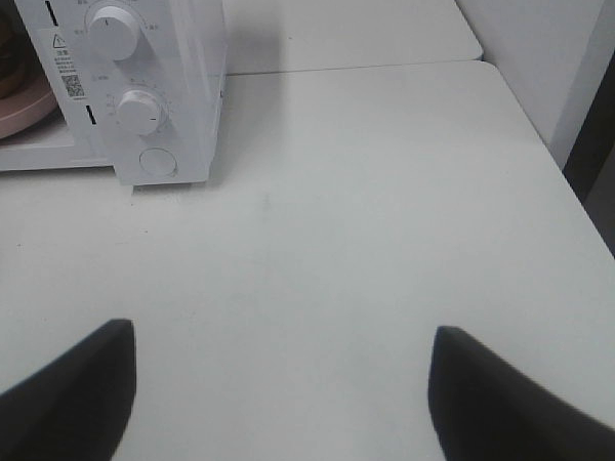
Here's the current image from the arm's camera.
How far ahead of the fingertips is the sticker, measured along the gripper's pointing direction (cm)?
34.0cm
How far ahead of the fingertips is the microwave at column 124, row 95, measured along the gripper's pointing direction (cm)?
35.5cm
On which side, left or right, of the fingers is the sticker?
left
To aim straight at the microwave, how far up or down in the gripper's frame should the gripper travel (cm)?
1.8cm up
